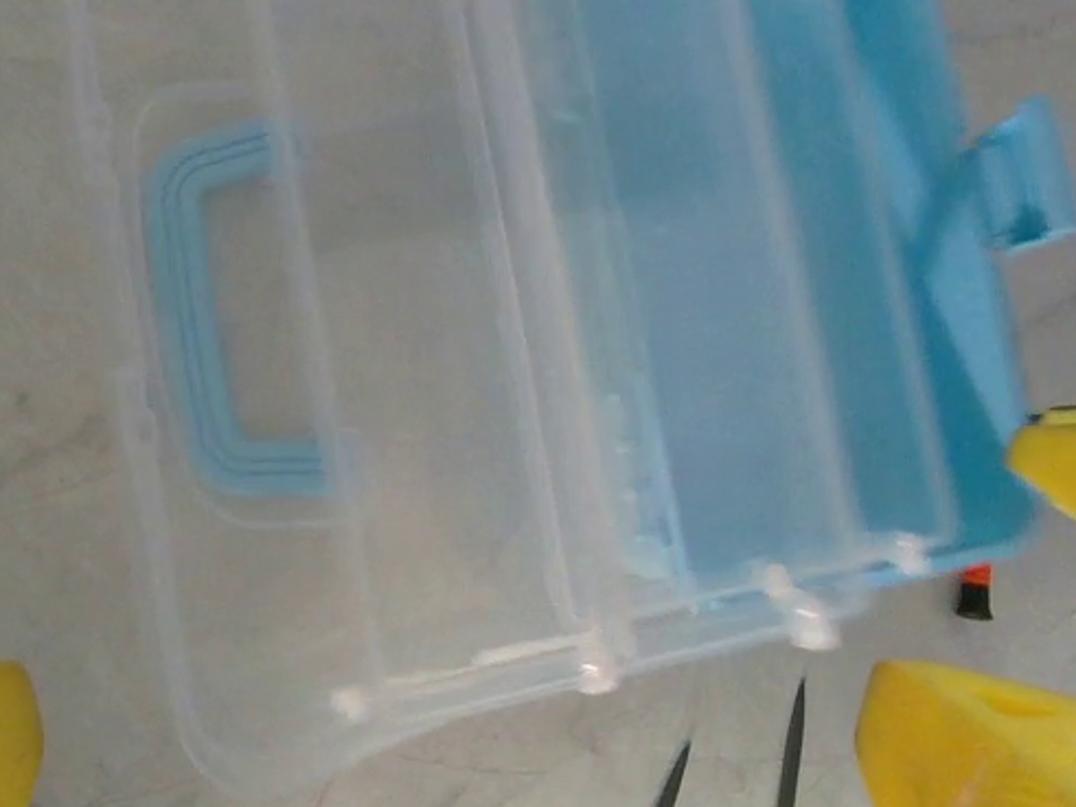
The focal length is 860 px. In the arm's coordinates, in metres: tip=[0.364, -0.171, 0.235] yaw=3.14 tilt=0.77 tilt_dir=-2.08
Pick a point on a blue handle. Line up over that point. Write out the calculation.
Blue handle: at (185, 316)
Spot straight below the gripper: (168, 610)
Gap right in the picture ≈ 0.000 m
Gap up in the picture ≈ 0.099 m
Picture right, in the arm's axes = (cos(yaw), sin(yaw)) = (cos(3.14), sin(3.14)) = (-1.000, 0.002)
Picture up, in the arm's axes = (-sin(yaw), cos(yaw)) = (-0.002, -1.000)
Move = gap right × picture right + gap up × picture up = 0.000 × (-1.000, 0.002) + 0.099 × (-0.002, -1.000) = (0.000, -0.099) m
Goal = tip + move = (0.364, -0.171) + (0.000, -0.099) = (0.364, -0.270) m
Length of the move = √(0.000² + (-0.099)²) = 0.099 m
Already lined up (within 0.02 m)? 0.099 ≥ 0.02, so no
